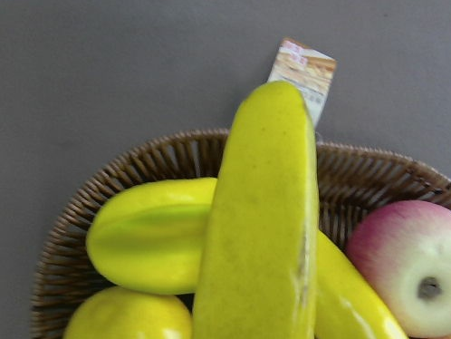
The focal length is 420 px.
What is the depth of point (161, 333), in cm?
22.4
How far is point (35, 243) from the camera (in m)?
0.29
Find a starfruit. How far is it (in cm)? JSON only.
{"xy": [148, 235], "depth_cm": 22.9}
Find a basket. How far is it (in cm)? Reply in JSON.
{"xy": [68, 271], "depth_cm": 25.9}
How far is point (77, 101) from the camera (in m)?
0.29
